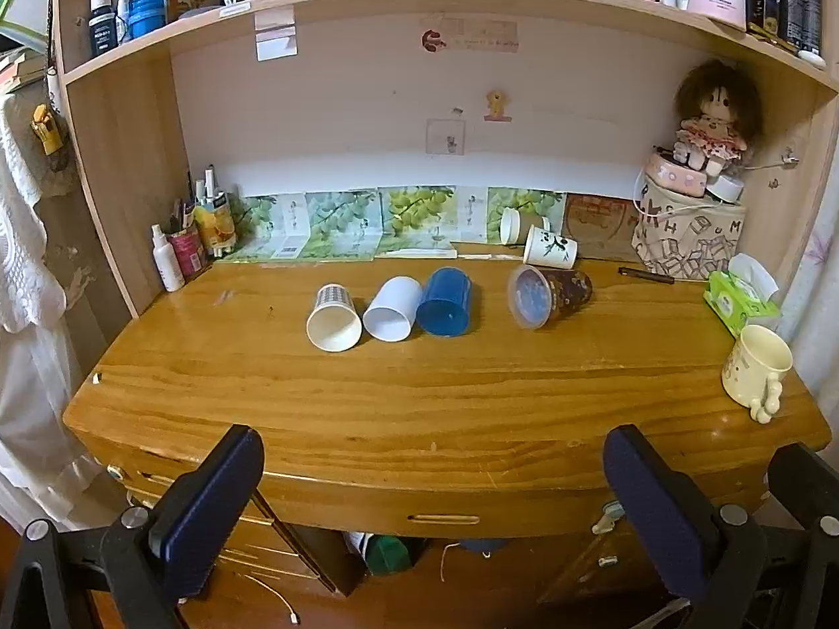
Operator: the blue cup at (445,303) how wide
Options: 0.101 m | 0.067 m
Robot: 0.067 m
Operator: depth of the blue cup at (445,303)
Options: 0.273 m | 0.072 m | 0.534 m | 0.140 m
Robot: 0.534 m
Operator: how big is the blue cup at (445,303) lengthwise
Options: 0.068 m | 0.046 m | 0.101 m | 0.031 m
Robot: 0.101 m
Operator: From where this photo was taken, how far away is the desk at (429,393)?
Options: 1.494 m | 0.476 m | 0.843 m
Robot: 0.476 m
